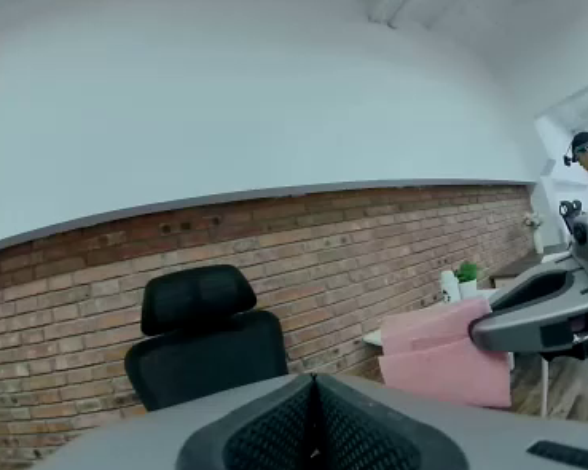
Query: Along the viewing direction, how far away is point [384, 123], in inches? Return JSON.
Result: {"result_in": 48.3}
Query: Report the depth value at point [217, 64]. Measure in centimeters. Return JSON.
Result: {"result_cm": 98.3}
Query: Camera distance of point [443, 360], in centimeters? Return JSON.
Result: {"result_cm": 16.6}
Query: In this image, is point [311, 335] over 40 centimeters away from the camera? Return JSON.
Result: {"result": true}
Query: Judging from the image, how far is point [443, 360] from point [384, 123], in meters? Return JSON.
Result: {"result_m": 1.340}
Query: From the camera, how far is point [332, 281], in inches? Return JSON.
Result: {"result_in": 42.6}
